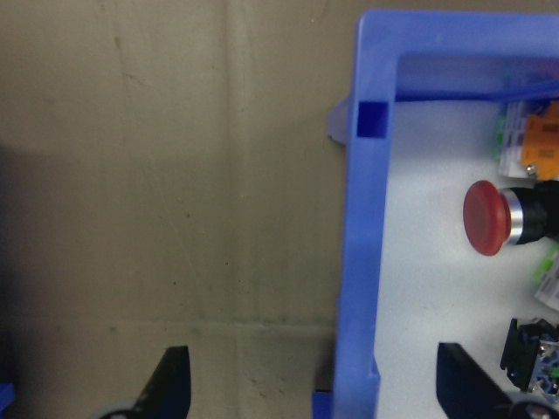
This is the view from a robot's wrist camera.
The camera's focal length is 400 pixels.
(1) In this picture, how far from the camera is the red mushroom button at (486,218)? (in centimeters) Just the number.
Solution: 21.7
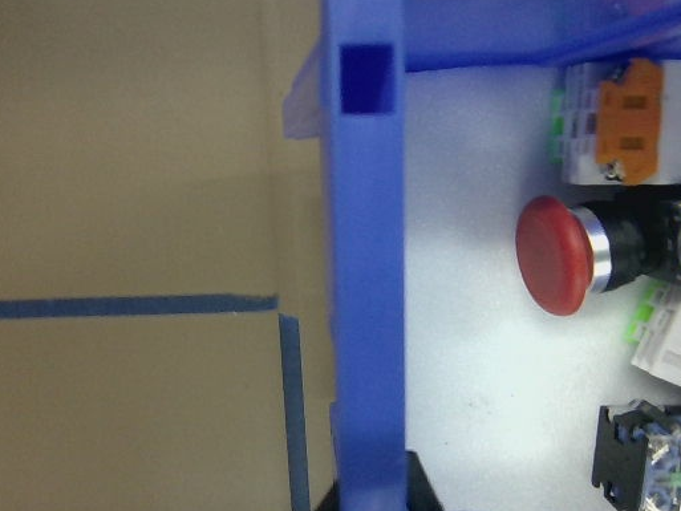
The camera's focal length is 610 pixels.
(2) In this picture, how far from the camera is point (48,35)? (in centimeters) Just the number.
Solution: 29.2
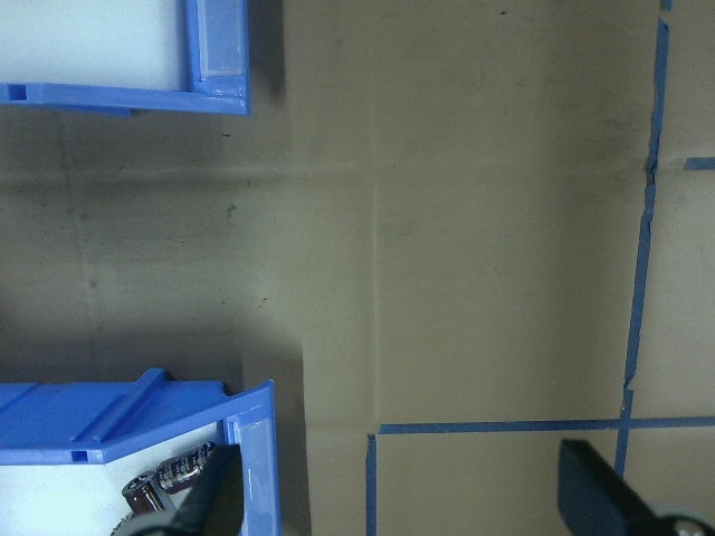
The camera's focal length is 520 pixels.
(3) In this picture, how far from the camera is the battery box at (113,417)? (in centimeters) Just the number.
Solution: 38.2
